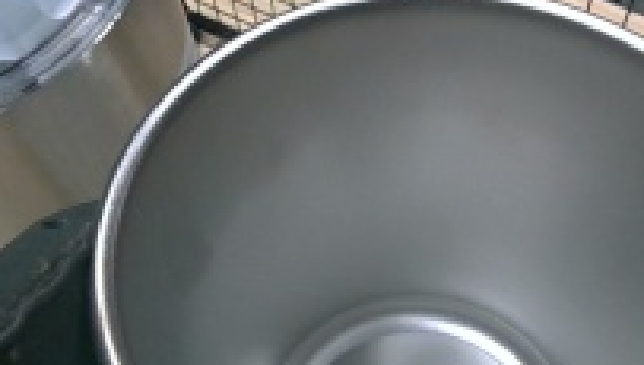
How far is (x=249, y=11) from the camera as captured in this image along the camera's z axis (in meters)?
0.372

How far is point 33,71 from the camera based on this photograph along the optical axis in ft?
0.385

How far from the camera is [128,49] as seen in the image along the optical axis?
0.424 feet

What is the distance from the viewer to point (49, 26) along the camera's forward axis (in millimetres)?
124

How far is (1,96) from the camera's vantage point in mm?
116

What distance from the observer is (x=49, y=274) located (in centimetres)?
7.1

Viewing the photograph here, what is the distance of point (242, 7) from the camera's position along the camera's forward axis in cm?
37.3

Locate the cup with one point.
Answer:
(458, 280)
